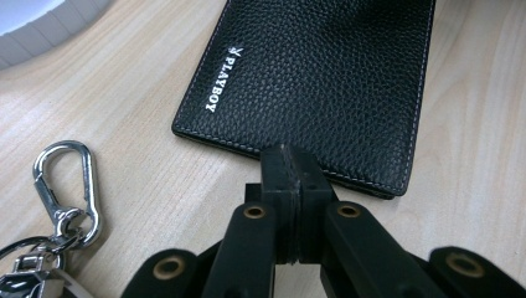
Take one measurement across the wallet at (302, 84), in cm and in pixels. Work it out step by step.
True span ≈ 10.0 cm
Opposite edges: (196, 69), (421, 101)
Span in the image = sqrt((421 - 196)^2 + (101 - 69)^2) = 227 px
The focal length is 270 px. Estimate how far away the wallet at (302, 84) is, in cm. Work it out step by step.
Distance = focal length * true span / span in the image = 270 * 10.0 / 227 = 11.9 cm
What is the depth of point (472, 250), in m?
0.105
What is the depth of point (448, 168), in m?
0.116
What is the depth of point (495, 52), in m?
0.138
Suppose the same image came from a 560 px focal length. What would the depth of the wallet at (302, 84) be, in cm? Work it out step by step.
Distance = focal length * true span / span in the image = 560 * 10.0 / 227 = 24.7 cm
